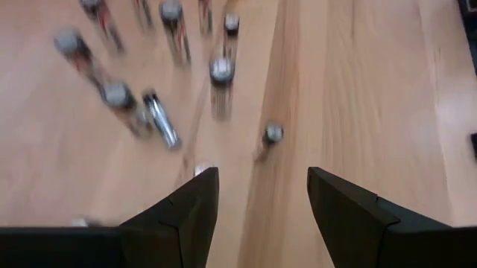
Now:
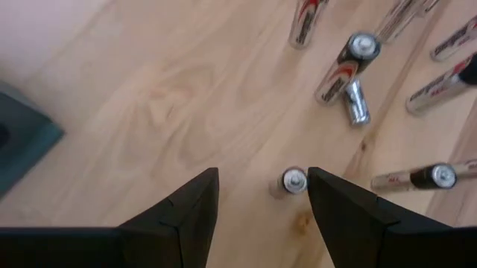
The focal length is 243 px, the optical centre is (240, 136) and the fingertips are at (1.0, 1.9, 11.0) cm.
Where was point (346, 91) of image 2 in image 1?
[154, 121]
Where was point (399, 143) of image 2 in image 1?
[214, 148]
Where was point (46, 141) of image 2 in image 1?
out of view
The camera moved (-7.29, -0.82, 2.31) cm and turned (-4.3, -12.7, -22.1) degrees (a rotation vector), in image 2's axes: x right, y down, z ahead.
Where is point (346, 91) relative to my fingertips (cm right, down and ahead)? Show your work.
Match in image 1: (154, 121)
Lens distortion: small
With the camera's turn undone = (154, 121) rotated by (4.3, 12.7, 22.1) degrees = (224, 84)
Disparity in x = 224 - 346 = -122 px
Pixels from centre = 224 - 240 = -16 px
Depth = (focal length * move right - pixels from centre * move ahead) / disparity = (243 * (-7.29) - (-16) * 2.31) / (-122) = (-1771.47 - (-36.96)) / (-122) = -1734.51 / (-122) = 14.2 cm
Right of the camera = (x - centre x) * depth / focal length = (346 - 240) * 14.2 / 243 = 6.2 cm
Down from the camera = (y - centre y) * depth / focal length = (91 - 136) * 14.2 / 243 = -2.6 cm
Offset = (right, down, depth) - fingertips = (6.2, -2.6, 14.2) - (1.0, 1.9, 11.0) = (5.2, -4.5, 3.2) cm
Between the fingers? no
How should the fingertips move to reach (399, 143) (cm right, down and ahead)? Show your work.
Match in image 1: (214, 148)
Lens distortion: small
With the camera's turn undone = (214, 148) rotated by (4.3, 12.7, 22.1) degrees = (268, 130)
Disparity in x = 268 - 399 = -131 px
Pixels from centre = 268 - 240 = 28 px
Depth = (focal length * move right - pixels from centre * move ahead) / disparity = (243 * (-7.29) - 28 * 2.31) / (-131) = (-1771.47 - 64.68) / (-131) = -1836.15 / (-131) = 14.0 cm
Right of the camera = (x - centre x) * depth / focal length = (399 - 240) * 14.0 / 243 = 9.2 cm
Down from the camera = (y - centre y) * depth / focal length = (143 - 136) * 14.0 / 243 = 0.4 cm
Offset = (right, down, depth) - fingertips = (9.2, 0.4, 14.0) - (1.0, 1.9, 11.0) = (8.2, -1.5, 3.0) cm
Between the fingers? no
